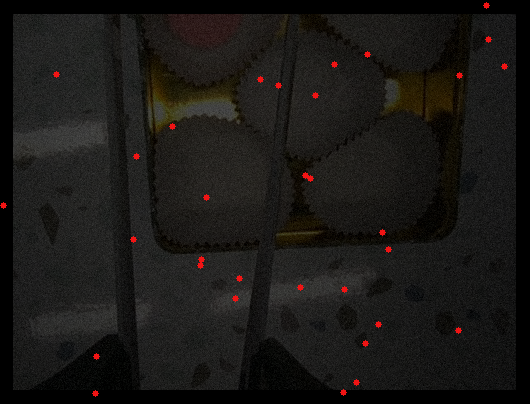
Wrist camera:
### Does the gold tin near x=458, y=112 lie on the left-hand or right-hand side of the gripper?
right

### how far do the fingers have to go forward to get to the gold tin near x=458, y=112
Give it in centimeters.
15.3

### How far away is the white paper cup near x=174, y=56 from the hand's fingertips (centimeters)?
18.5

